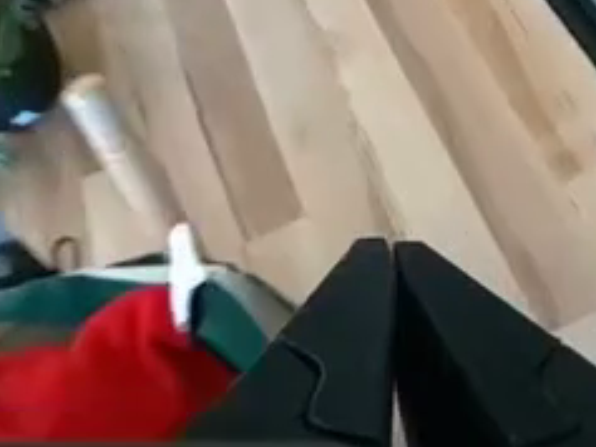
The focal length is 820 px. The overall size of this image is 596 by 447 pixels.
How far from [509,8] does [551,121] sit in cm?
9.0

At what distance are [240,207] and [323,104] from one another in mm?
83

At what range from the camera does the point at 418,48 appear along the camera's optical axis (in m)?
0.500

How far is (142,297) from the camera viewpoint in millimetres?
329

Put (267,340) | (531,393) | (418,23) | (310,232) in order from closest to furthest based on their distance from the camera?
(531,393), (267,340), (310,232), (418,23)

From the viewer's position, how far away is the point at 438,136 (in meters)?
0.466

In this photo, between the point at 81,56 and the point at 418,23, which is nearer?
the point at 418,23

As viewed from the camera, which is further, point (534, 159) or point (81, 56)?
point (81, 56)

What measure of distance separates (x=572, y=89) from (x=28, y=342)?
0.312m

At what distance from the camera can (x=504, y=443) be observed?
0.062 meters

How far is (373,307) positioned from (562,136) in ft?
1.258

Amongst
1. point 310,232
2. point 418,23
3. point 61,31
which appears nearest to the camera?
point 310,232

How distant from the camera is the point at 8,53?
52.2 cm

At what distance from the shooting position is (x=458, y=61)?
0.486 m

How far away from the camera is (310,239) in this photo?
18.28 inches

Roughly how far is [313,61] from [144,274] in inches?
9.13

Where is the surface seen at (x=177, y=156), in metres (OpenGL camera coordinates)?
(-0.078, 0.044, -0.528)

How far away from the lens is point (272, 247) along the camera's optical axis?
1.544 feet

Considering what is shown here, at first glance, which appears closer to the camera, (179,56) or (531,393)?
(531,393)

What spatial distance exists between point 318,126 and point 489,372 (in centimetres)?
43.7

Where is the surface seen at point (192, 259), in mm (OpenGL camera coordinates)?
(-40, -13, -317)

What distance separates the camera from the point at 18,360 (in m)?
0.325

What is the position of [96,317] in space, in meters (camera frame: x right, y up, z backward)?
(-0.080, -0.037, -0.333)
